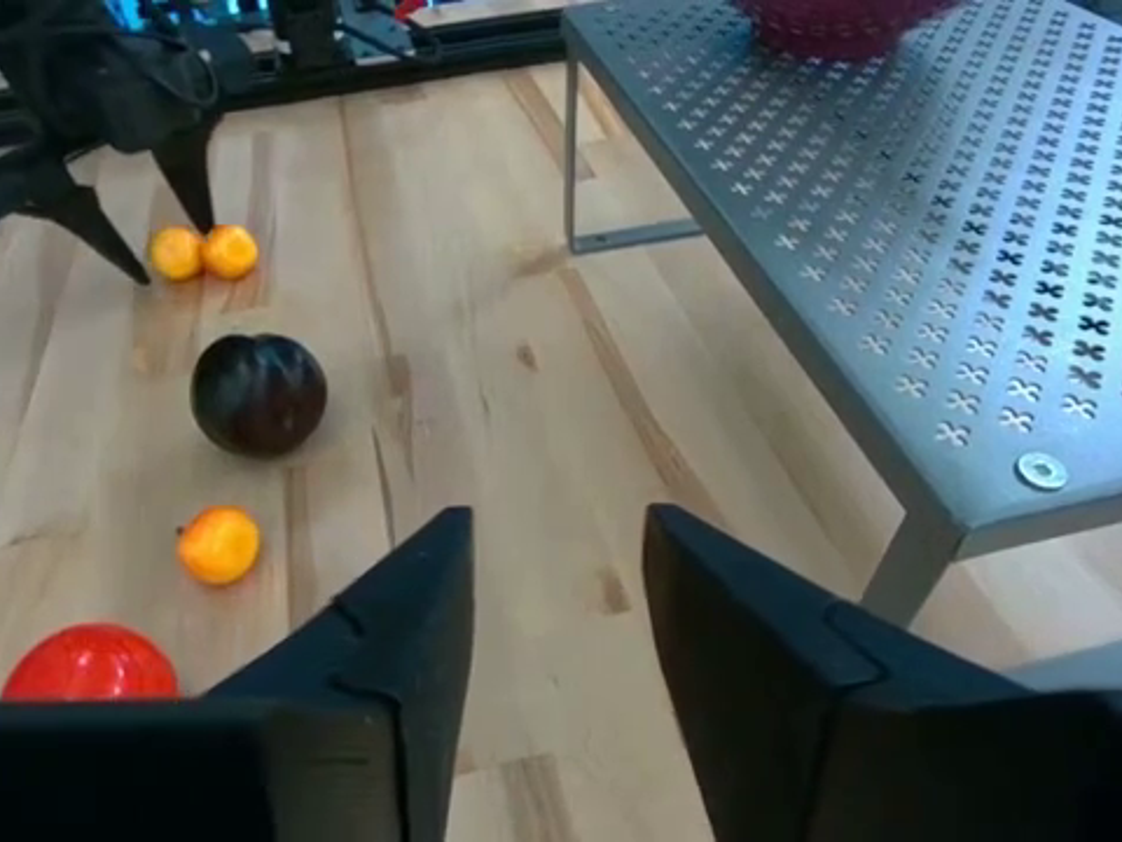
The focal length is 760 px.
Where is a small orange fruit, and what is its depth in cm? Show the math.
Position in the image: (218, 539)
Edge pixels: (192, 573), (248, 517)
Size in pixels = sqrt((248 - 192)**2 + (573 - 517)**2) = 79 px
True size ~ 3.0 cm
Distance = focal length * true size / size in pixels = 760 * 3.0 / 79 = 28.9 cm
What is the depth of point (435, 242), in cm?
48.7
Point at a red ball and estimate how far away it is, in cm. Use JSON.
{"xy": [94, 665], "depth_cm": 24.7}
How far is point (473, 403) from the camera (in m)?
0.382
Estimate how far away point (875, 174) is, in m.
0.253
